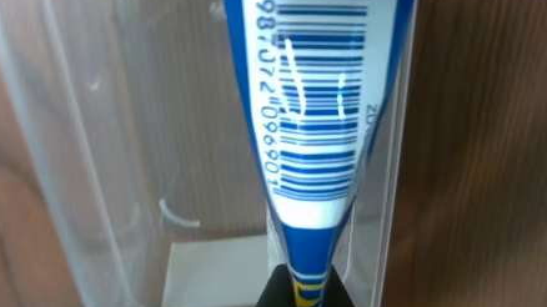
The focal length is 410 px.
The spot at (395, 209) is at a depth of 302 mm.
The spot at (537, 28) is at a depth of 246 mm.
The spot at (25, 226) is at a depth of 273 mm.
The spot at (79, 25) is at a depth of 218 mm.
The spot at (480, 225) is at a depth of 321 mm.
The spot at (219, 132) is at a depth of 256 mm.
